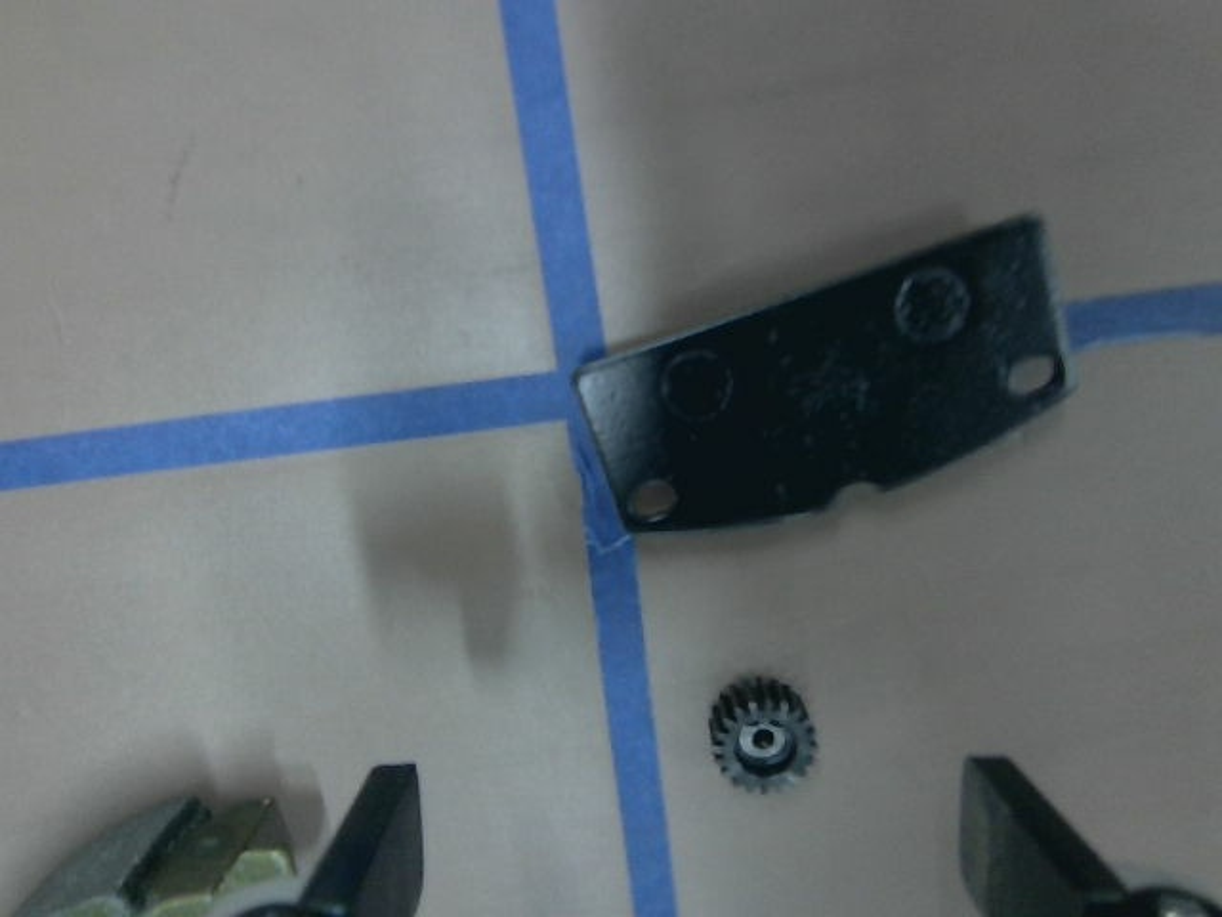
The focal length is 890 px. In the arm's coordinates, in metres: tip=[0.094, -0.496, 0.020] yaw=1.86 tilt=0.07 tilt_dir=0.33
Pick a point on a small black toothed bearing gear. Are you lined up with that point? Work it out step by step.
Small black toothed bearing gear: at (760, 730)
Where the gripper would land: (674, 701)
Error right in the picture ≈ 0.019 m
Error up in the picture ≈ -0.004 m
Picture right, in the arm's axes = (cos(yaw), sin(yaw)) = (cos(1.86), sin(1.86)) = (-0.285, 0.958)
Picture up, in the arm's axes = (-sin(yaw), cos(yaw)) = (-0.958, -0.285)
Move = error right × picture right + error up × picture up = 0.019 × (-0.285, 0.958) + (-0.004) × (-0.958, -0.285) = (-0.002, 0.019) m
Target = tip + move = (0.094, -0.496) + (-0.002, 0.019) = (0.092, -0.477) m
Distance to move = √((-0.002)² + 0.019²) = 0.019 m
Lined up (within 0.02 m)? 0.019 < 0.02, so yes
